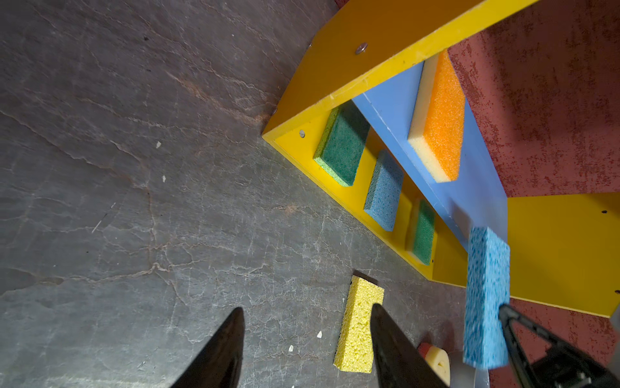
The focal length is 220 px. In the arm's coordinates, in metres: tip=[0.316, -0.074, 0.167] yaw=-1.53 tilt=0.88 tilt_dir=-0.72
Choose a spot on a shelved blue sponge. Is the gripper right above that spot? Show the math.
Shelved blue sponge: pixel (384, 191)
Spot straight below the gripper: (201, 265)
Offset right in the picture ≈ 0.289 m
Offset up in the picture ≈ 0.088 m
Picture right, in the arm's axes = (cos(yaw), sin(yaw)) = (cos(-1.53), sin(-1.53)) = (0.041, -0.999)
Picture up, in the arm's axes = (-sin(yaw), cos(yaw)) = (0.999, 0.041)
Move = offset right × picture right + offset up × picture up = 0.289 × (0.041, -0.999) + 0.088 × (0.999, 0.041) = (0.100, -0.285) m
Target = tip + move = (0.316, -0.074) + (0.100, -0.285) = (0.416, -0.359) m
Length of the move = √(0.100² + (-0.285)²) = 0.302 m
Lined up (within 0.02 m)? 0.302 ≥ 0.02, so no
